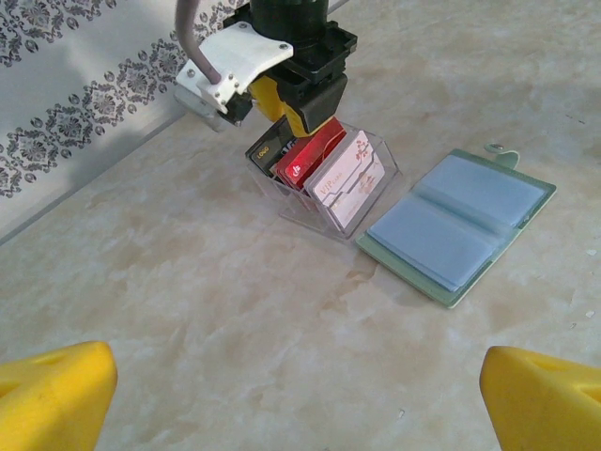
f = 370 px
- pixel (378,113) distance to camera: 18.5 in
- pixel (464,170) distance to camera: 14.1 in
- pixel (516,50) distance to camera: 18.7 in
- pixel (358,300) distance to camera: 12.5 in
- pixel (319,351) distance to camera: 11.8 in
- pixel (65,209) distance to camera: 20.9 in
